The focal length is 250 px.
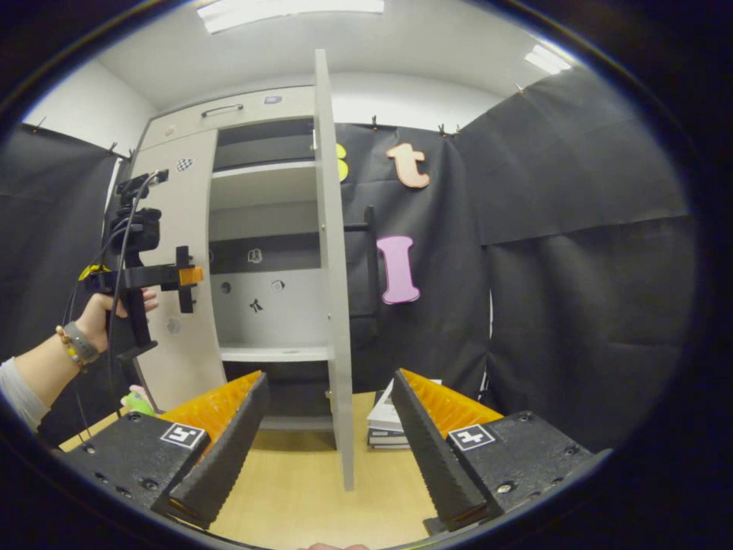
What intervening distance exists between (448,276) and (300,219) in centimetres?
70.9

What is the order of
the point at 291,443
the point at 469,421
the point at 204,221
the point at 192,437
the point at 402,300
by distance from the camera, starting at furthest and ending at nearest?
the point at 402,300 > the point at 291,443 > the point at 204,221 > the point at 469,421 > the point at 192,437

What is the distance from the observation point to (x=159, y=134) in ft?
1.181

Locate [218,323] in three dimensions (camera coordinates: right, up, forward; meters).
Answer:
(-0.466, -0.177, 0.663)

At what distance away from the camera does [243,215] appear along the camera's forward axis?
0.658 metres

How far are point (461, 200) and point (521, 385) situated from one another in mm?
1021

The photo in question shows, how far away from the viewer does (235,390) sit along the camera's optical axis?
107 mm

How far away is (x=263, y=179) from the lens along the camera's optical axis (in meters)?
0.472

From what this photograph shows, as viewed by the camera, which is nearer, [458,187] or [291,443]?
[291,443]

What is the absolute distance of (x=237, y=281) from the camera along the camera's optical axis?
670 millimetres

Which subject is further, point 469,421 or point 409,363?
point 409,363

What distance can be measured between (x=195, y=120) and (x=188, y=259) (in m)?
0.433

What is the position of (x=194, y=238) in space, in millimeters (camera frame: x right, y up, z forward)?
(-343, 87, 401)

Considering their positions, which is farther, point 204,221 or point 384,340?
point 384,340

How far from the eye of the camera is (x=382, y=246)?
99.8 centimetres

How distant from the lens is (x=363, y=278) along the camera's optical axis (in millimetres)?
950

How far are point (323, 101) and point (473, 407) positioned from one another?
32.2cm

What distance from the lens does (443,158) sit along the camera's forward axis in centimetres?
108.2

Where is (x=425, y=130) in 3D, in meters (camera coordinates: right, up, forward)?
(0.355, 0.879, 1.086)

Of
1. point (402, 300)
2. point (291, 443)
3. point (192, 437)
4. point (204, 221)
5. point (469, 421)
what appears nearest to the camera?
point (192, 437)

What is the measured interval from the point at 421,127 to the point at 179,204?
1.250 metres

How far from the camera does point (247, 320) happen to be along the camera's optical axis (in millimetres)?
681

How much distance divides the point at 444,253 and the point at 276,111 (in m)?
0.912
